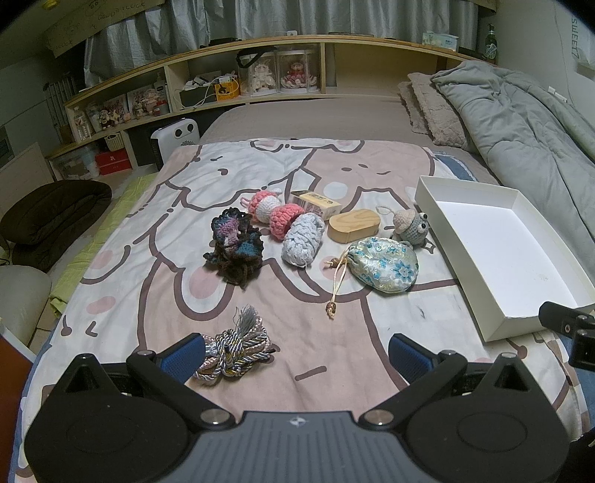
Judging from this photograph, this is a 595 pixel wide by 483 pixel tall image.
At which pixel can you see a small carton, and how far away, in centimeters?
[316, 204], 42.1 centimeters

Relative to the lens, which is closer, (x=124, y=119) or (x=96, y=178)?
(x=124, y=119)

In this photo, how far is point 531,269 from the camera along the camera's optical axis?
346 millimetres

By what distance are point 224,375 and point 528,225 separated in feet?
2.008

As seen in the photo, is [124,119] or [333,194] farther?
[124,119]

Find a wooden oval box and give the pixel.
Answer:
[353,227]

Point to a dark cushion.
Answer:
(48, 219)

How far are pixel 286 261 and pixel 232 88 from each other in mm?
1100

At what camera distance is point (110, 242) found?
1.325ft

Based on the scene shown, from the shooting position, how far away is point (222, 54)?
104.1 centimetres

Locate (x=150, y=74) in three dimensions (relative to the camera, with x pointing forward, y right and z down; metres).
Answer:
(1.006, -0.747, -1.008)

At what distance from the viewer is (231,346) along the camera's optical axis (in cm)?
25.9

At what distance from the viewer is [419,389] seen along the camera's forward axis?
0.071 meters

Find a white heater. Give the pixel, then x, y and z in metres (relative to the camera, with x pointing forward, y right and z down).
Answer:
[174, 141], at (1.004, -0.516, -0.551)

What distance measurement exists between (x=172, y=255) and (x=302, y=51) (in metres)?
1.077

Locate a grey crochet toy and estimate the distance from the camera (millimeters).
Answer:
[410,227], 378 millimeters

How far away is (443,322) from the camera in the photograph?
0.301 m

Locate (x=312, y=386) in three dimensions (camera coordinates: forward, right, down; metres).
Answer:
(0.254, 0.015, 0.113)

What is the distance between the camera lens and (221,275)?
1.178 ft

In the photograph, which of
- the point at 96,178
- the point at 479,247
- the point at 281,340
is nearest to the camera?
the point at 281,340

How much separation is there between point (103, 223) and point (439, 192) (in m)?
0.908

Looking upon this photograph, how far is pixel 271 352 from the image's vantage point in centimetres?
26.3

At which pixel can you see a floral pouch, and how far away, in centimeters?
(383, 265), 33.7 centimeters
